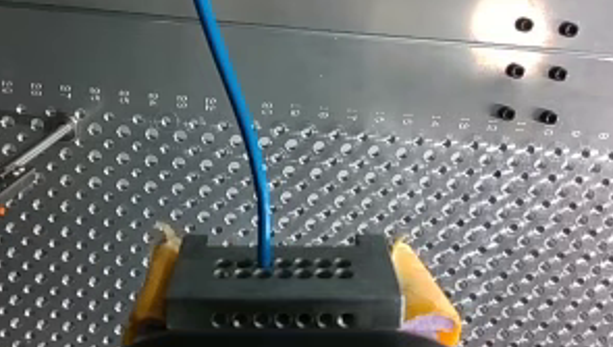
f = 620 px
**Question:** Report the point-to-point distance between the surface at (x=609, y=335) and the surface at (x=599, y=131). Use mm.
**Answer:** 170 millimeters

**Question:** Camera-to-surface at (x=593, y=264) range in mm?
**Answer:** 491 millimeters

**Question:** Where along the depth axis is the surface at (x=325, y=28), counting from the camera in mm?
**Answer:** 424 millimeters

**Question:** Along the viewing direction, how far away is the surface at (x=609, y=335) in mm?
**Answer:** 511 millimeters

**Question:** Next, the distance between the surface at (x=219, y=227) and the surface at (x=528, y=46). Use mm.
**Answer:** 252 millimeters

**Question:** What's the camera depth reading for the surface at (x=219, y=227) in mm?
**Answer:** 465 millimeters

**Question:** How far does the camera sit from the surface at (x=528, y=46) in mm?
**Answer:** 437 millimeters

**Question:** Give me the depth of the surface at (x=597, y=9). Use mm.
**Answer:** 431 millimeters

